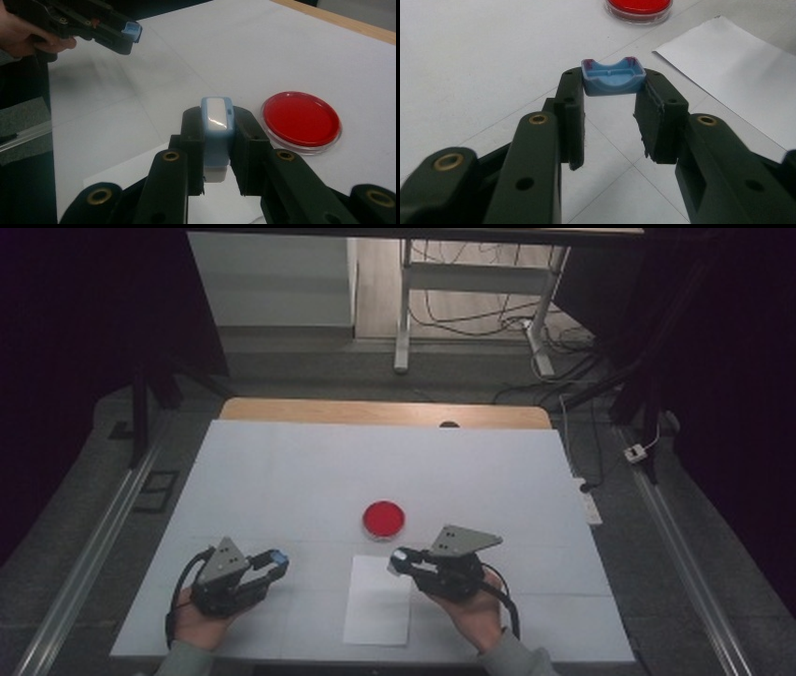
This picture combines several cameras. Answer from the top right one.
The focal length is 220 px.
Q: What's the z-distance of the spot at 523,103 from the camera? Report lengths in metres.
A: Around 0.177 metres.
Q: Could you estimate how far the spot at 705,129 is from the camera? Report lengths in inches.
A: 2.9 inches.
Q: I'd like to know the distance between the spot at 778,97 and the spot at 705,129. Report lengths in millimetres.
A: Estimated: 167 millimetres.
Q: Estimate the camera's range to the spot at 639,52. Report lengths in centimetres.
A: Looks like 21.7 centimetres.
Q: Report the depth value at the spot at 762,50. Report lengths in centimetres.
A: 22.4 centimetres or so.
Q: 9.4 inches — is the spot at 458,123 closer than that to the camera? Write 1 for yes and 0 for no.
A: 1
